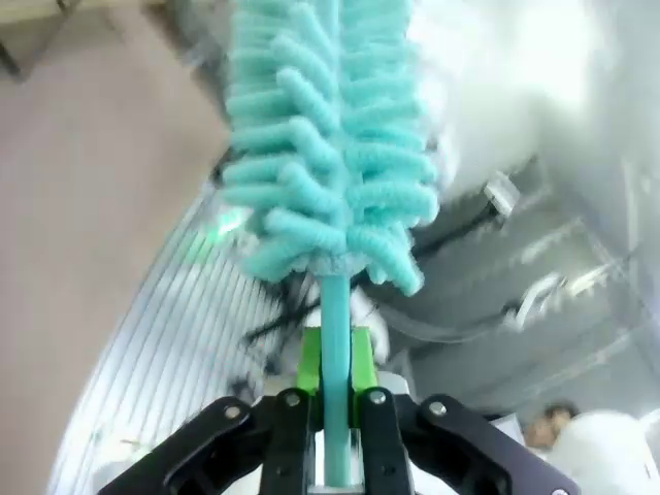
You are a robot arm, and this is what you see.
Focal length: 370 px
1. depth of the fluffy teal chenille duster located at (328, 143)
Give it in mm. A rough figure will do. Number only.
107
2. I want the one farther from the camera, the spot at pixel (589, 30) or the spot at pixel (219, 417).
spot at pixel (589, 30)
3. Between the spot at pixel (344, 204) and the spot at pixel (183, 183), which is nearer the lens?
spot at pixel (344, 204)
4. Looking at this photo, what's the depth of the spot at pixel (567, 225)? Give it in mm. A rough figure will do. Number only.
3040
